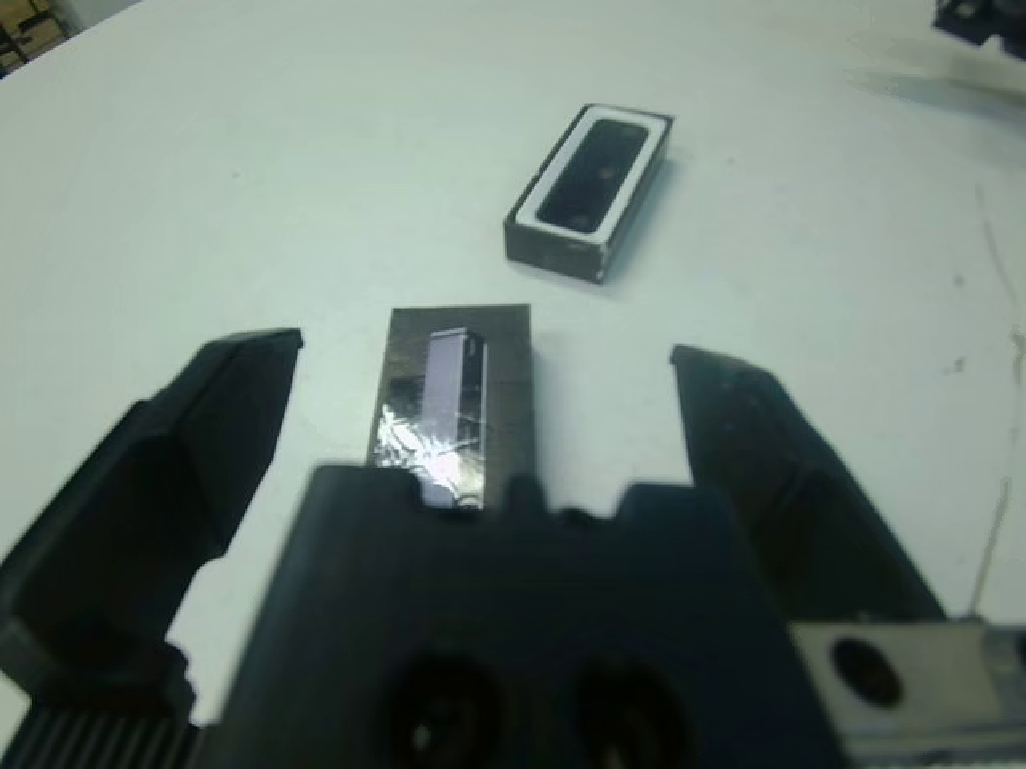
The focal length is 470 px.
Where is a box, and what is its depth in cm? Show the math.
Location: (454, 415)
Endpoints: (376, 410), (533, 405)
Size in the image = sqrt((533 - 376)^2 + (410 - 405)^2) = 157 px
Physical size ≈ 5.2 cm
Distance from the camera = focal length * physical size / size in the image = 470 * 5.2 / 157 = 15.6 cm
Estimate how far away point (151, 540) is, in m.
0.067
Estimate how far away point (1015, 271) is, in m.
0.195
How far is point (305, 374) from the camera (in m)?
0.201
